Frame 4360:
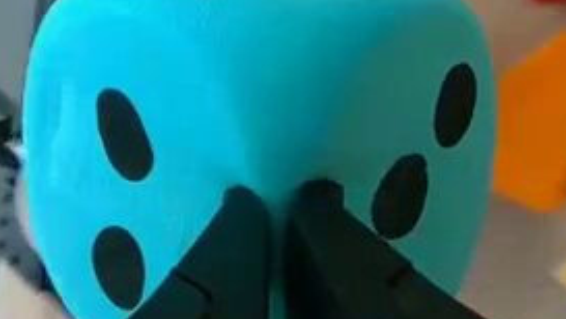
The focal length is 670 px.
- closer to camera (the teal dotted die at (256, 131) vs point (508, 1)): teal dotted die at (256, 131)
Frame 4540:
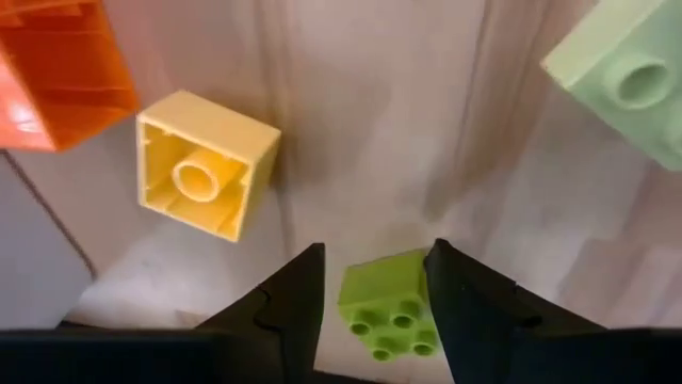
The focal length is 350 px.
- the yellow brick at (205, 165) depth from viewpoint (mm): 92
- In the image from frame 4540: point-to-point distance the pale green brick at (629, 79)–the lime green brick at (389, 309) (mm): 88
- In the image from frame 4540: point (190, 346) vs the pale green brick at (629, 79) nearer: point (190, 346)
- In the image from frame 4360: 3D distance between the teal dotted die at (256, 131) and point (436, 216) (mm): 56
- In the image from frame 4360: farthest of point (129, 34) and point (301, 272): point (129, 34)
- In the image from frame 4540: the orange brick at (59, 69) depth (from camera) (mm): 85
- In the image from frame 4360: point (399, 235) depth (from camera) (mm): 130
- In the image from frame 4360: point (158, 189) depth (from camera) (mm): 115
